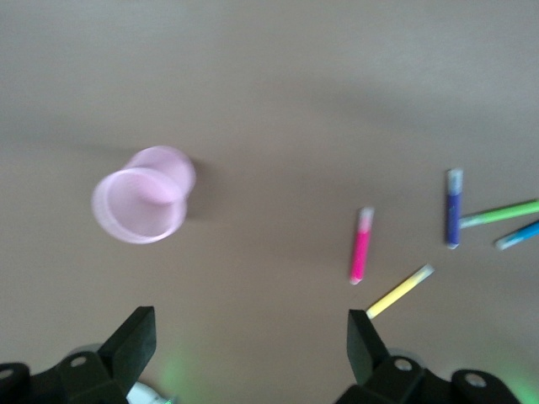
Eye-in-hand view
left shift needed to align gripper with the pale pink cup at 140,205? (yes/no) Yes
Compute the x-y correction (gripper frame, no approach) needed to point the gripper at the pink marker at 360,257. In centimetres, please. Right by 14.9 cm, down by 5.0 cm
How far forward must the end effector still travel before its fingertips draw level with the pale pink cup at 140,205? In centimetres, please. 26.8 cm
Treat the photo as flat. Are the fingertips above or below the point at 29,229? Below
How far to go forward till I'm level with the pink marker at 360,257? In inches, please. 13.5 in
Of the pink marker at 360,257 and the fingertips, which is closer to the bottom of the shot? The fingertips
